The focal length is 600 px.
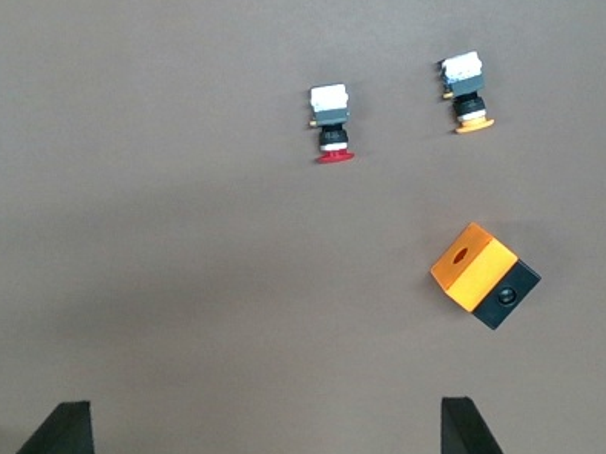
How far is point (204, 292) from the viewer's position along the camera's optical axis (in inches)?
25.89

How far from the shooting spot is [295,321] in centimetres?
66.6

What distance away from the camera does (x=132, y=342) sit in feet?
2.20

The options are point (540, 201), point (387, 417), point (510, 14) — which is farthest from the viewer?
point (387, 417)

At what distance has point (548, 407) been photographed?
0.69m

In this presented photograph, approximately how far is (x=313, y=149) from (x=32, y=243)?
320 mm

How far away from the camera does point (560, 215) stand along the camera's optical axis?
0.64 m

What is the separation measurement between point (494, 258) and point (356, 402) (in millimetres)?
239

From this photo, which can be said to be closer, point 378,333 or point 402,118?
point 402,118

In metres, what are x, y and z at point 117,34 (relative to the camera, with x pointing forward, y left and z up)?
(0.595, 0.189, 0.197)

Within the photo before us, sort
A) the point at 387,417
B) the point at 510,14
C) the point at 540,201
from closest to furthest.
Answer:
the point at 510,14 → the point at 540,201 → the point at 387,417

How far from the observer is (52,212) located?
2.087 ft

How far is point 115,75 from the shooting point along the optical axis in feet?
1.98

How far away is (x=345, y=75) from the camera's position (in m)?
0.61

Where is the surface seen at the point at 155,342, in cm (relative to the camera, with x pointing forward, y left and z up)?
(67.0, 16.4, -12.8)

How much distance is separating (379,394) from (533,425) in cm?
18.4

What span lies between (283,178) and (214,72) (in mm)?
131

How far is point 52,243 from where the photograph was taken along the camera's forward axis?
0.64 metres

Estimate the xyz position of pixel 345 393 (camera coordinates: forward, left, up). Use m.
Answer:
(0.686, -0.049, -0.189)

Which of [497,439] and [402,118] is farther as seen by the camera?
[497,439]

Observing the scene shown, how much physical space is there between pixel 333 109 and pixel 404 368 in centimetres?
30.3

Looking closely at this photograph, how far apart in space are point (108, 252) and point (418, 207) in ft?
1.11

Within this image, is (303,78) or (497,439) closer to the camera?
(303,78)
